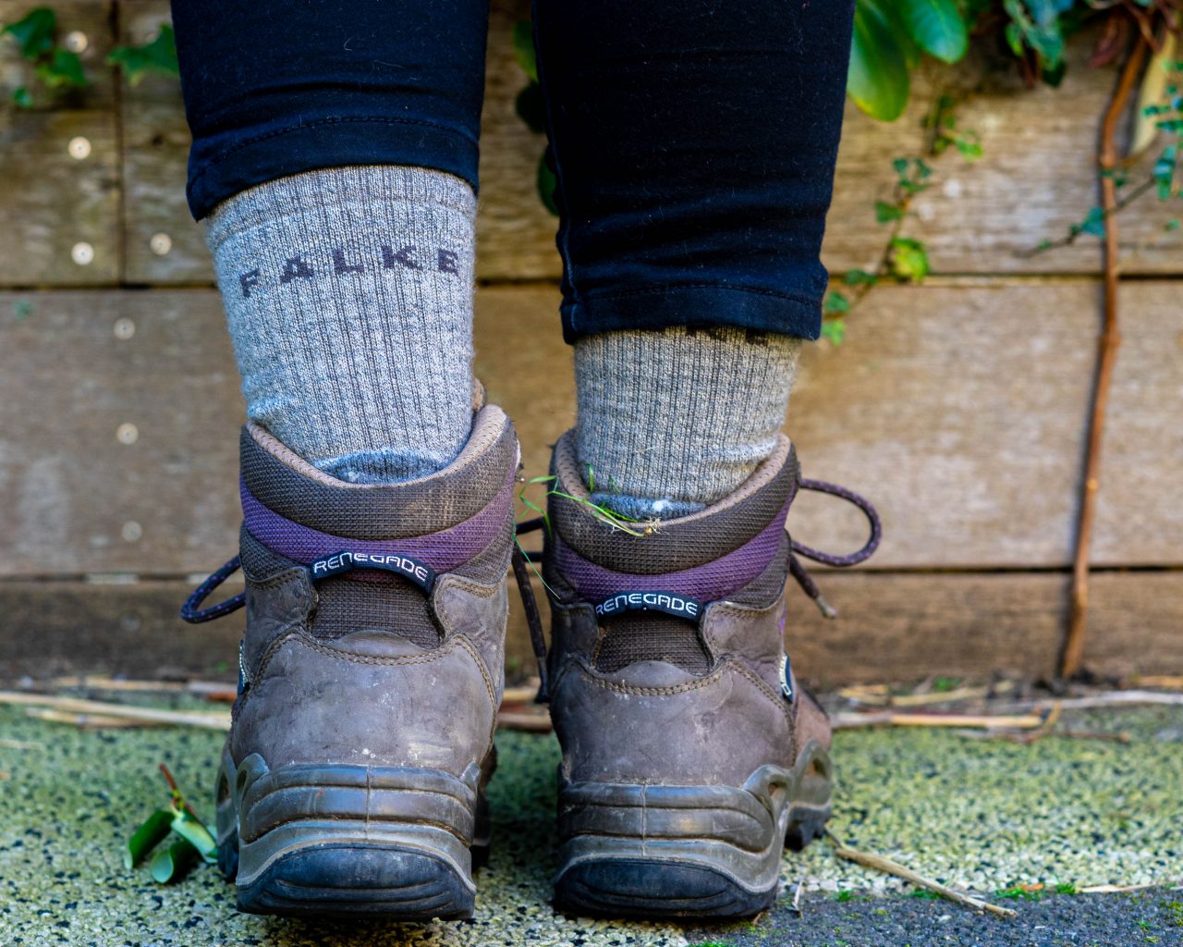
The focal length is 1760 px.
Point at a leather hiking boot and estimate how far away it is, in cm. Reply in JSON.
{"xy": [367, 681], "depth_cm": 57.6}
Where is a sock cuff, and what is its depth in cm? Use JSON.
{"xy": [338, 195], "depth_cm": 59.0}
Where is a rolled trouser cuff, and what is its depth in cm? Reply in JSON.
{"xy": [323, 152], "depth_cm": 58.4}
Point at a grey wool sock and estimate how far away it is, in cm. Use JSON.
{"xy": [353, 315], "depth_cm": 59.3}
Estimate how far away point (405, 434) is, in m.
0.603
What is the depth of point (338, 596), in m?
0.587
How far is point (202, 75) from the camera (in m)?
0.594
